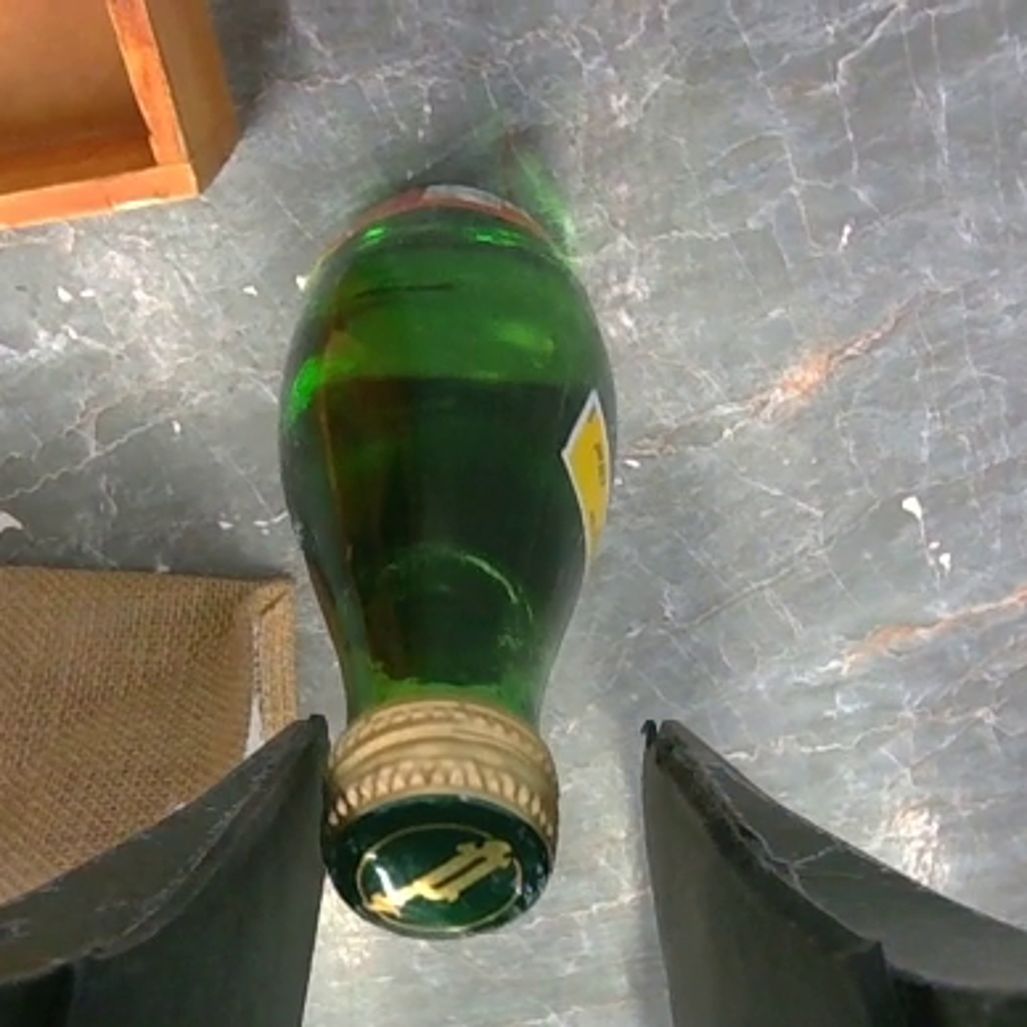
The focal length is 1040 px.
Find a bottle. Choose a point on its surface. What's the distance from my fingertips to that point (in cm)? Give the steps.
Where the fingertips would meet: pixel (484, 755), depth ≈ 14.9 cm
Bottle: pixel (448, 403), depth ≈ 16.2 cm
Forward = object depth - fingertip depth = 16.2 - 14.9 = 1.3 cm
Right of the fingertips ≈ -0.6 cm
Down from the fingertips ≈ -5.4 cm
Distance = sqrt(forward^2 + right^2 + down^2) = sqrt(1.3^2 + (-0.6)^2 + (-5.4)^2) = 5.6 cm
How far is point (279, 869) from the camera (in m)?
0.11
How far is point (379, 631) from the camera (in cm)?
14.1
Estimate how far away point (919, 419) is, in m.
0.29
